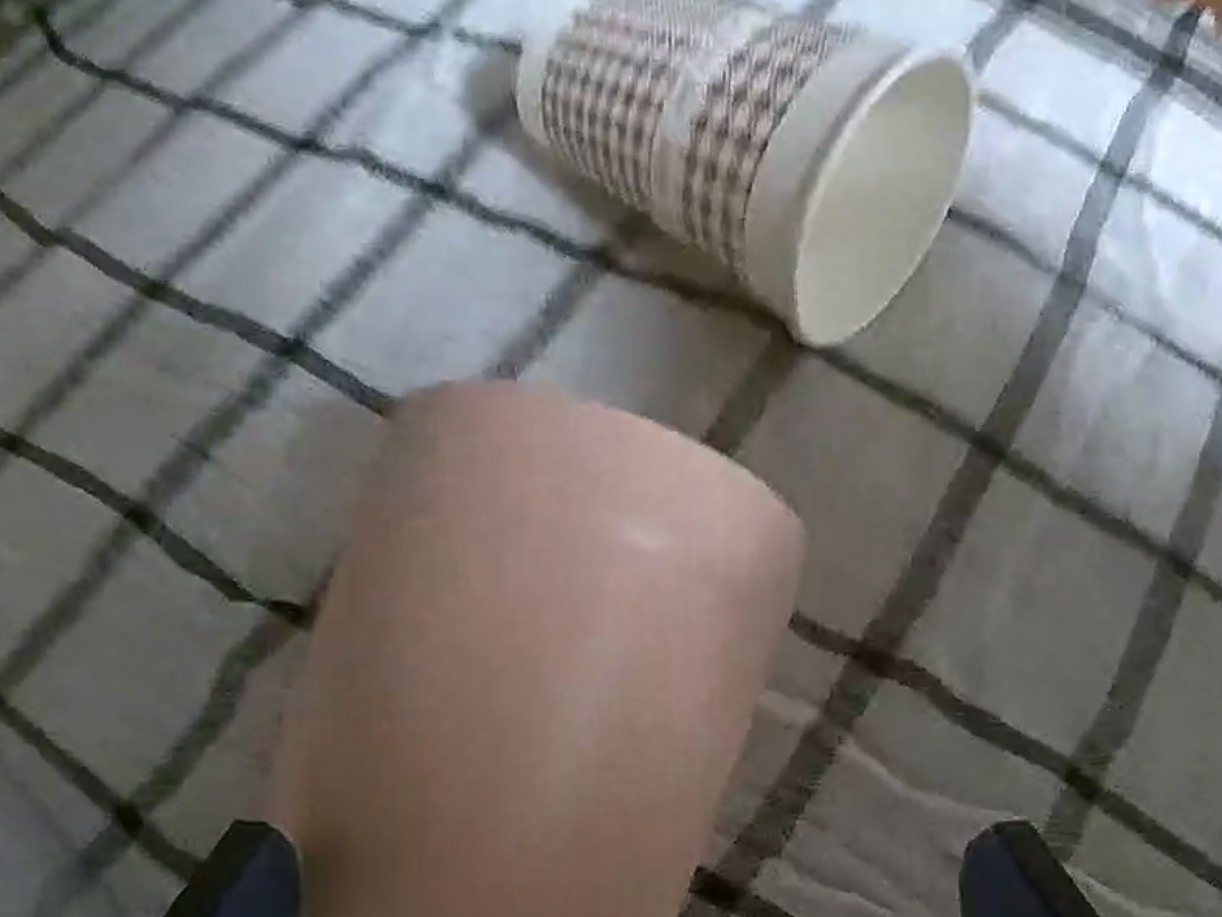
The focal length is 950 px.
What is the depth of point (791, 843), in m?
0.175
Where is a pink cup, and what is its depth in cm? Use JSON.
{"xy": [517, 750], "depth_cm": 11.8}
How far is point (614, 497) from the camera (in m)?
0.123
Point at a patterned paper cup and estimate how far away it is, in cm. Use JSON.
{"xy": [748, 146], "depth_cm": 17.1}
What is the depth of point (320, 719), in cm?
12.7
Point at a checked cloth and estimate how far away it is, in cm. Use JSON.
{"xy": [1106, 487], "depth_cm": 20.0}
